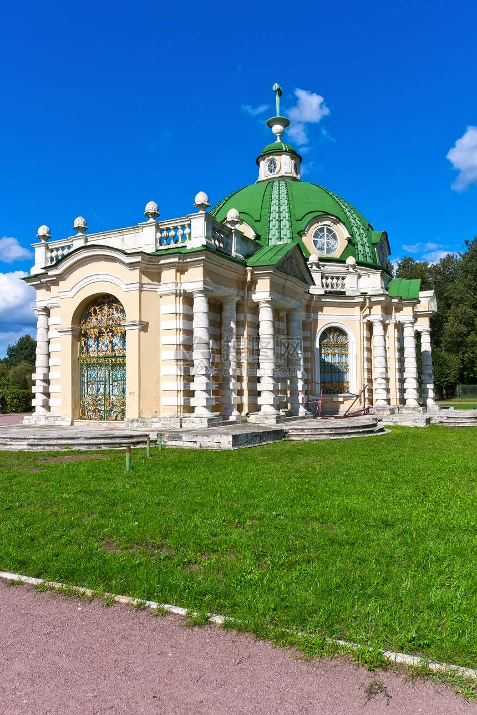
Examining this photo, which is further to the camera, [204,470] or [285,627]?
[204,470]

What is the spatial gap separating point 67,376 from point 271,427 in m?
7.24

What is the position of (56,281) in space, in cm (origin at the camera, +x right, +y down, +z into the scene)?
(-653, -272, 1827)

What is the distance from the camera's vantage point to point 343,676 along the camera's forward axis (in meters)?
3.30

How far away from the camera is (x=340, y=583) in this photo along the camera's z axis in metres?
4.39

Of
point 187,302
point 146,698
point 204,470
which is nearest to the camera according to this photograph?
point 146,698

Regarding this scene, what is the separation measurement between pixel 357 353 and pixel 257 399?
7.61 metres

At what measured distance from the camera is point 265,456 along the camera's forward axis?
11.6 metres

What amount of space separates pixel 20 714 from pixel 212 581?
1829 mm

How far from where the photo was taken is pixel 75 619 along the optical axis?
4.08 metres

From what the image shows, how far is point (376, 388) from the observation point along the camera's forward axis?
2352 cm

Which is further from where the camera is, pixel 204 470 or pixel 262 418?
pixel 262 418

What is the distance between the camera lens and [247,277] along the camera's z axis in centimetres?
1775

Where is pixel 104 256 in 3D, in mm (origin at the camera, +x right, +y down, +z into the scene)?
(-4332, -3273, 16469)

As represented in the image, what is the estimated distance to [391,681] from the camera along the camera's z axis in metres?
3.26

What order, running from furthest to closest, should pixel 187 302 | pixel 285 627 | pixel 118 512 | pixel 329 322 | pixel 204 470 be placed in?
pixel 329 322 > pixel 187 302 > pixel 204 470 > pixel 118 512 > pixel 285 627

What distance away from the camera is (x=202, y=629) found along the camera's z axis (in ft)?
12.7

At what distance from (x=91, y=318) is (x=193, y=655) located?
595 inches

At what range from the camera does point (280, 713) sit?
3.00 meters

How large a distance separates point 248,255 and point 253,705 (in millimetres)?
17158

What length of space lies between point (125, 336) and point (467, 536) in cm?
1298

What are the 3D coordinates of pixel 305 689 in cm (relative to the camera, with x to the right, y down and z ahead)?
(42, 208, 319)

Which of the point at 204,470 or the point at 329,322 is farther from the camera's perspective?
the point at 329,322
